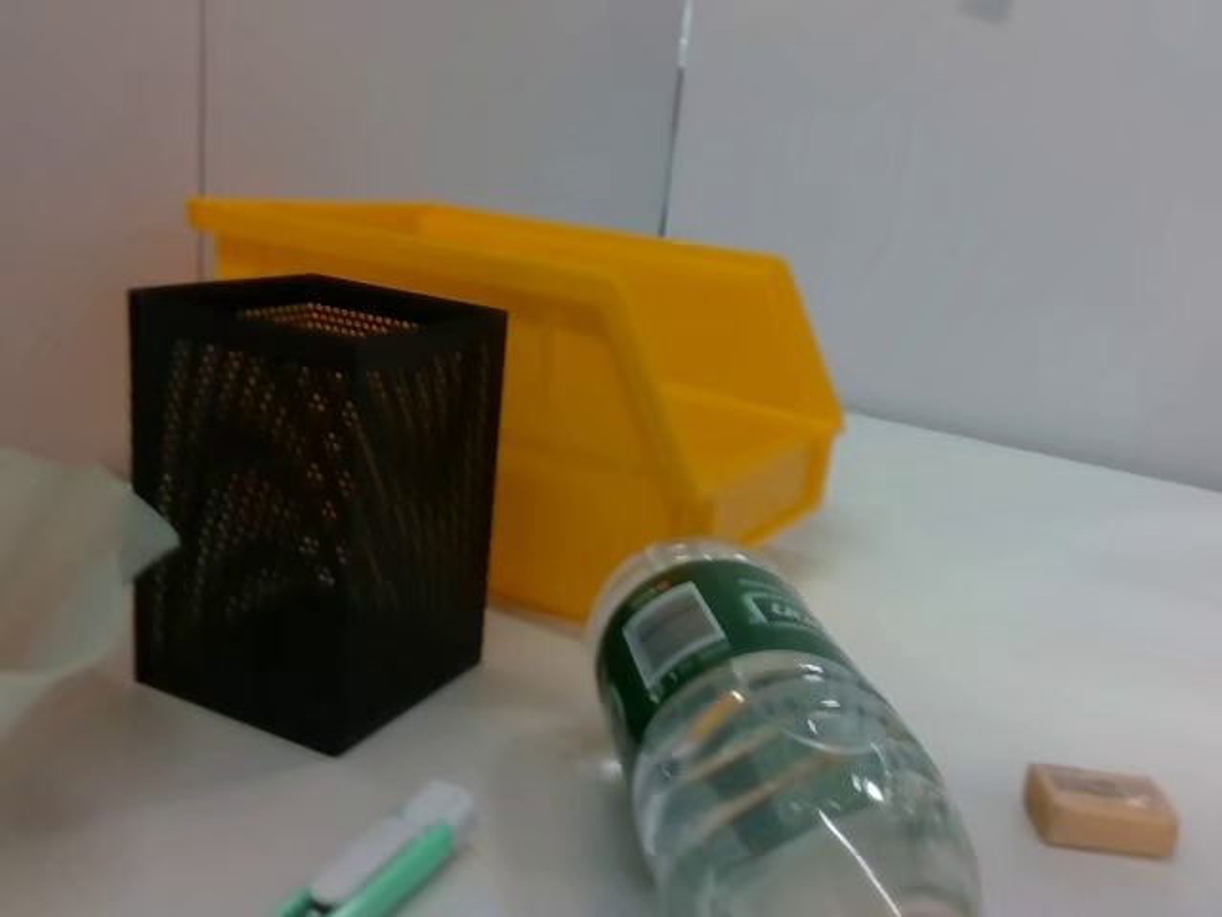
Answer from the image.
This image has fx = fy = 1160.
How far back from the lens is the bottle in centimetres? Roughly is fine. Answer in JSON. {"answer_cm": 22}
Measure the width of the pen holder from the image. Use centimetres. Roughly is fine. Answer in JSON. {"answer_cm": 9}
